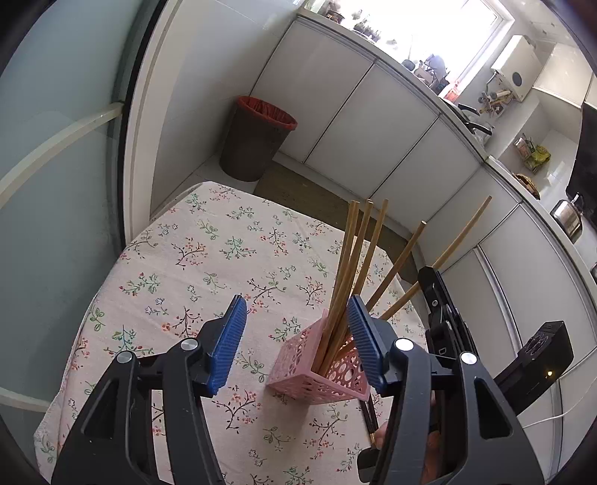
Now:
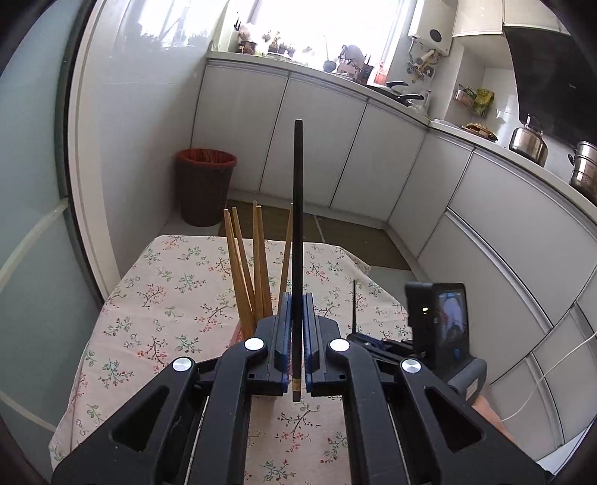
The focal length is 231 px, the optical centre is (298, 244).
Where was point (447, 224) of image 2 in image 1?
[472, 261]
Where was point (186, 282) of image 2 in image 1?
[234, 247]
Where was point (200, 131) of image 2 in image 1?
[264, 82]
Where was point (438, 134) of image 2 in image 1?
[492, 172]
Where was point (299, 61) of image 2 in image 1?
[379, 50]
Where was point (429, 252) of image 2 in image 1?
[446, 279]
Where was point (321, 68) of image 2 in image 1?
[402, 65]
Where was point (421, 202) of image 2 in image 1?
[454, 229]
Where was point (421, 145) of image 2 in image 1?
[472, 176]
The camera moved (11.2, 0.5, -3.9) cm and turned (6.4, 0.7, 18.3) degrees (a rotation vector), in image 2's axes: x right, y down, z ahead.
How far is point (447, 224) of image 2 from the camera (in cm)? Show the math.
In image 1: (472, 261)
Lens distortion: too large to triangulate
Estimated depth ≈ 88.6 cm
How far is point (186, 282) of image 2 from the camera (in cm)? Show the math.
In image 1: (234, 247)
Lens distortion: too large to triangulate
Estimated depth ≈ 38.1 cm
